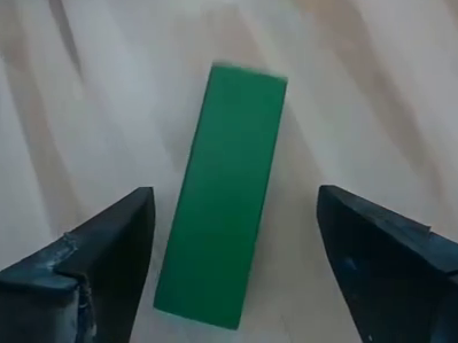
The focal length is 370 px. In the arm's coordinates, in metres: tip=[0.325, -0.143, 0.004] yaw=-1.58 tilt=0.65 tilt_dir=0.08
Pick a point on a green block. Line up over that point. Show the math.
Green block: pixel (225, 193)
Going straight down, the gripper lands at: (241, 204)
Error right in the image ≈ -0.005 m
Error up in the image ≈ 0.003 m
Image right, in the arm's axes = (cos(yaw), sin(yaw)) = (cos(-1.58), sin(-1.58)) = (-0.009, -1.000)
Image up, in the arm's axes = (-sin(yaw), cos(yaw)) = (1.000, -0.009)
Move = error right · image right + error up · image up = -0.005 · (-0.009, -1.000) + 0.003 · (1.000, -0.009) = (0.003, 0.005) m
Goal = tip + move = (0.325, -0.143) + (0.003, 0.005) = (0.328, -0.138) m
Distance to move = √(0.003² + 0.005²) = 0.006 m
Lined up before the move (within 0.02 m)? 0.006 < 0.02, so yes
